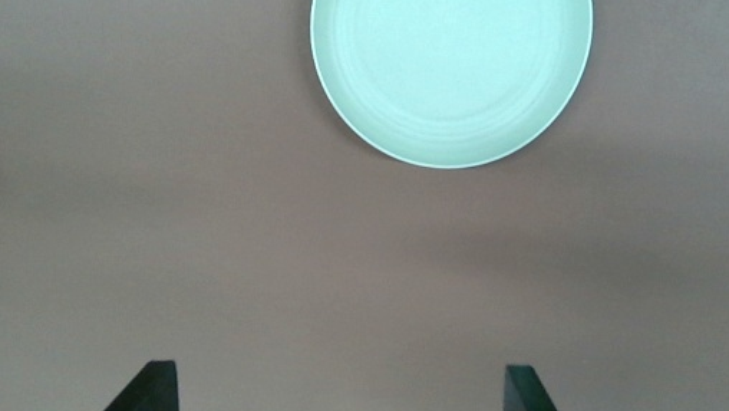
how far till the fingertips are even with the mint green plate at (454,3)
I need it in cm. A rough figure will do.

31

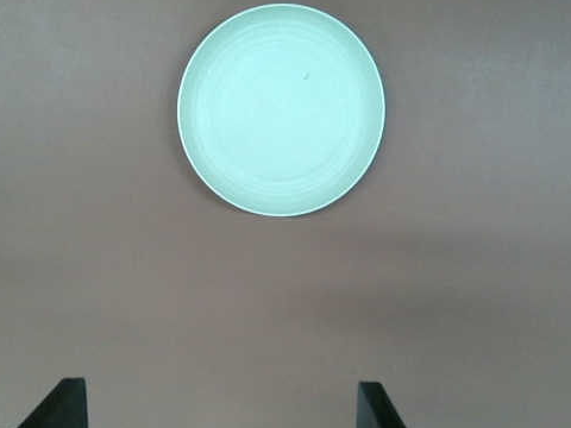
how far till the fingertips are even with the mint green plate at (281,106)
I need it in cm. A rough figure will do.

37

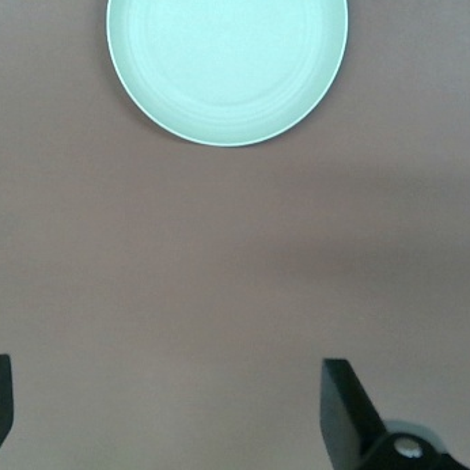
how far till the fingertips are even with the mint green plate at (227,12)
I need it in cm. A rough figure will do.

36

